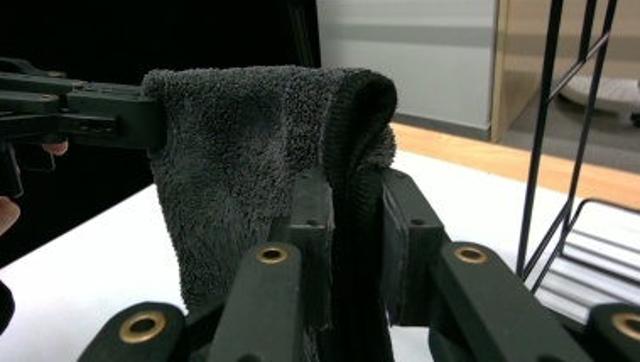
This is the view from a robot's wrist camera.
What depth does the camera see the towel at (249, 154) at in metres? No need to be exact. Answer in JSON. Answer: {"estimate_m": 0.14}
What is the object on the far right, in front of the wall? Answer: A black wire rack
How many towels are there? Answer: There is one towel.
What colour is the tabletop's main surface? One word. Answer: White
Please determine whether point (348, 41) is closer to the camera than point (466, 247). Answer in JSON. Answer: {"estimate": false}
